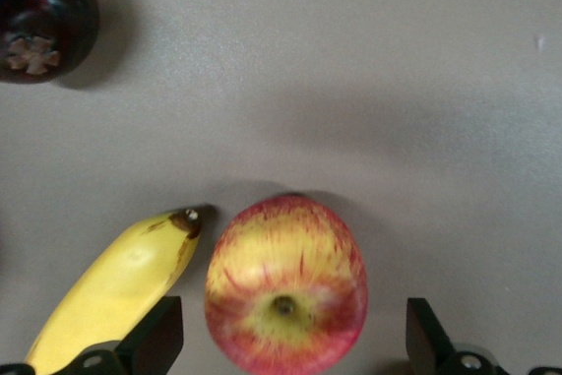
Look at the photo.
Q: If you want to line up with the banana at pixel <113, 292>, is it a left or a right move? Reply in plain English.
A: To bring the tool in line with the banana at pixel <113, 292>, nudge it left.
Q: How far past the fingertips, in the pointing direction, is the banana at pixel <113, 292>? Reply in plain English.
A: The approach-axis offset between the TCP and the banana at pixel <113, 292> is 1 cm.
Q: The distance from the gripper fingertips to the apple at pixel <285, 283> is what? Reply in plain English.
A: The straight-line distance between the gripper tips and the apple at pixel <285, 283> is 3 cm.
